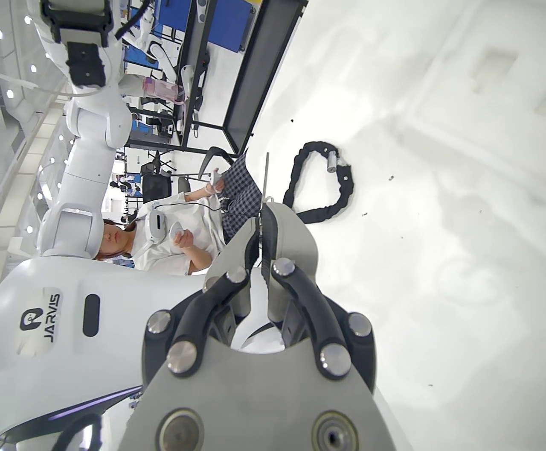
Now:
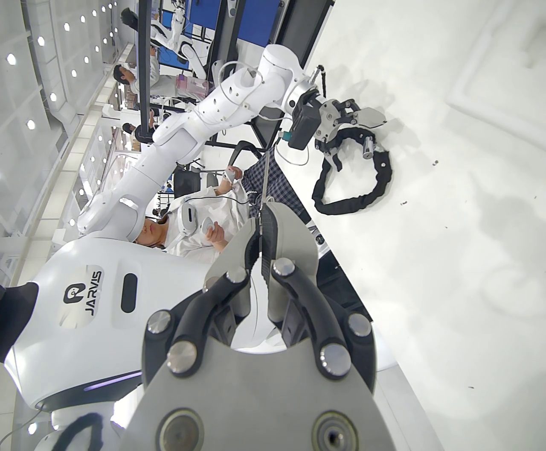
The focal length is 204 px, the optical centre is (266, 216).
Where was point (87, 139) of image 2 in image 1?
[46, 138]
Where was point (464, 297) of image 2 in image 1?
[419, 301]
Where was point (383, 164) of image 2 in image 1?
[345, 177]
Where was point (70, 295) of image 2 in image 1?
[26, 321]
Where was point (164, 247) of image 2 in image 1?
[130, 255]
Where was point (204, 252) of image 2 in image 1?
[174, 260]
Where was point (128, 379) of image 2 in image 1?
[95, 405]
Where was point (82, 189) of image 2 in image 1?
[41, 193]
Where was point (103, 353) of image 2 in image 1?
[66, 380]
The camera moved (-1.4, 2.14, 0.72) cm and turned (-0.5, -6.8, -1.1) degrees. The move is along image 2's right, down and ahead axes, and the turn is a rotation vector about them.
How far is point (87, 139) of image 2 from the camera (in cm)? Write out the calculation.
Same point in image 1: (46, 138)
Lens distortion: too large to triangulate
Depth by eye ≈ 442.2 cm
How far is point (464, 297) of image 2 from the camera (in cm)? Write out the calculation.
Same point in image 1: (419, 301)
Lens distortion: too large to triangulate
Depth by eye ≈ 28.7 cm
